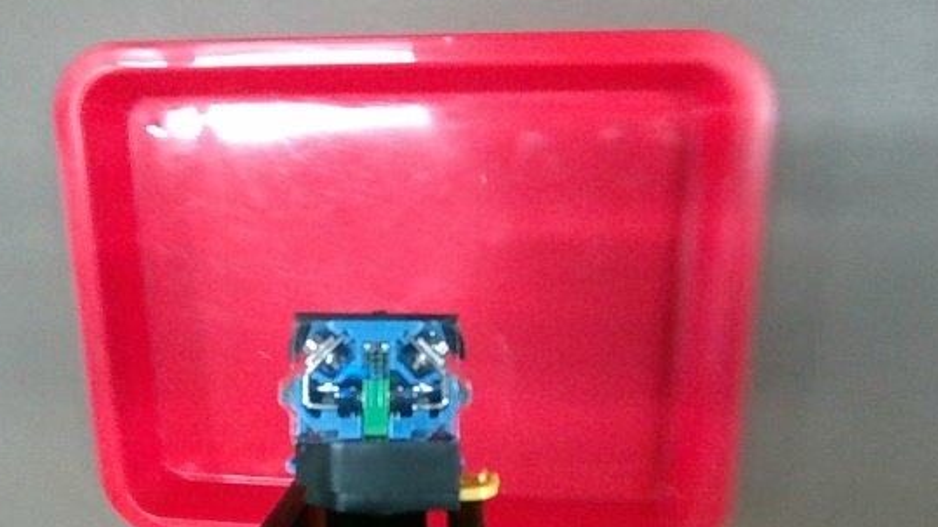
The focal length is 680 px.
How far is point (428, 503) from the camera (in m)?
0.124
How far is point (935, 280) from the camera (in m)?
0.332
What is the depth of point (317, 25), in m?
0.332
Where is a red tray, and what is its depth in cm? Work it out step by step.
Pixel: (559, 190)
Edges: (80, 306), (751, 297)
Apparent size = √((751 - 80)² + (306 - 297)²) = 671 px
Actual size ≈ 33.2 cm
Depth = focal length · actual size / apparent size = 680 · 33.2 / 671 = 33.6 cm
